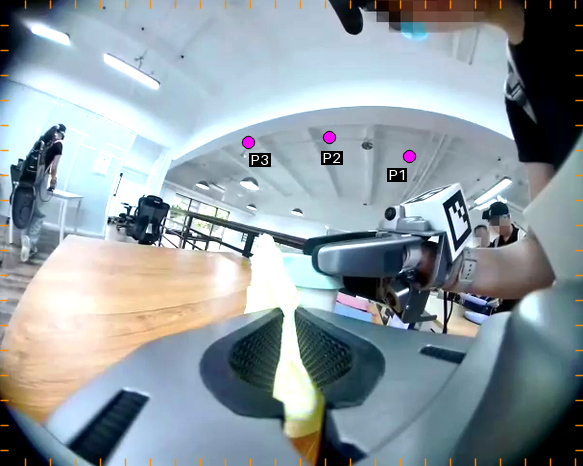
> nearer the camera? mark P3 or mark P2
It's mark P2.
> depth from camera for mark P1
It's roughly 9 feet from the lens.
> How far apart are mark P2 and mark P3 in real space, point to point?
Best guess: 8 feet.
